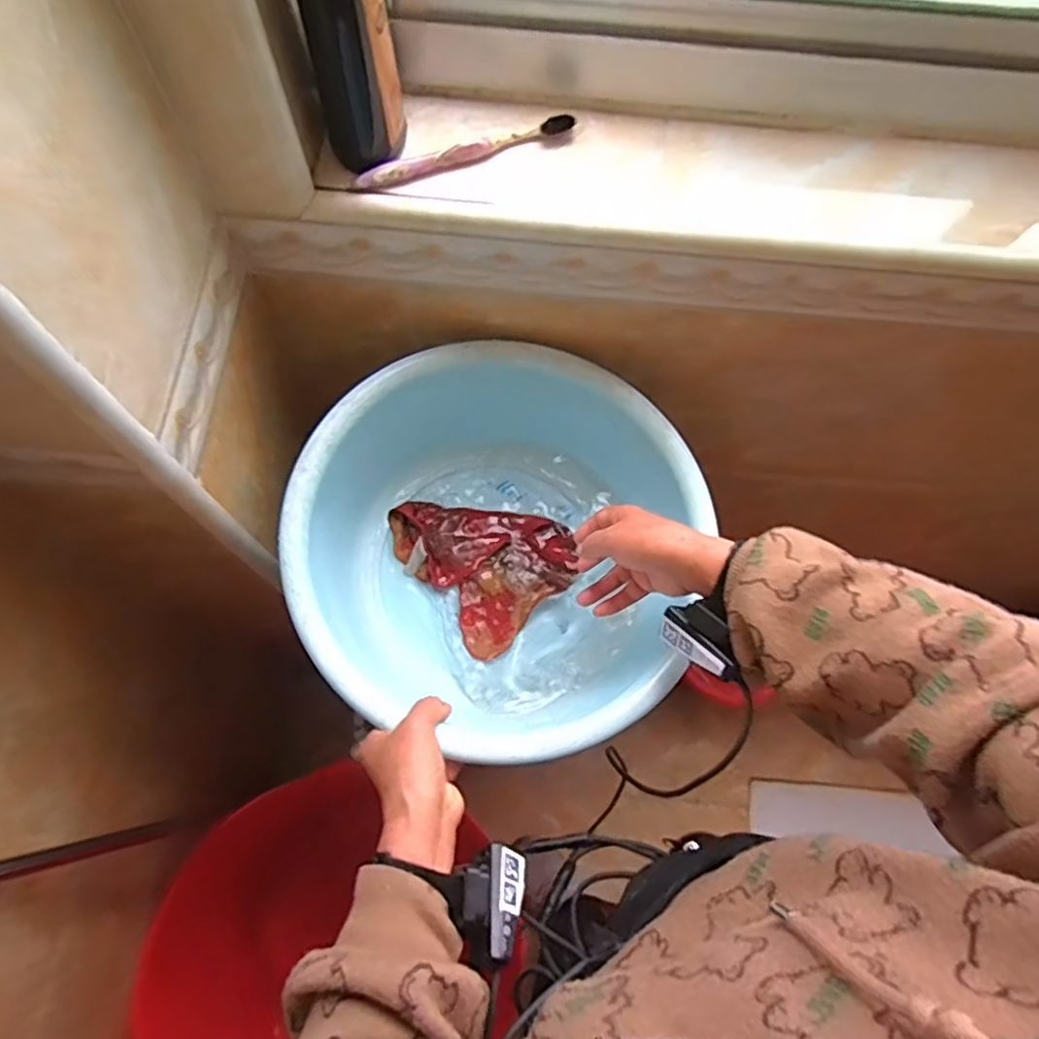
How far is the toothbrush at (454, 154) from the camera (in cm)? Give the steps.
Opposite edges: (352, 186), (575, 123)
Actual size across the view ≈ 18.5 cm
Size in the image = √((575 - 352)² + (186 - 123)²) = 232 px
Focal length ≈ 660 px
Depth = focal length × actual size / size in the image = 660 × 18.5 / 232 = 52.6 cm
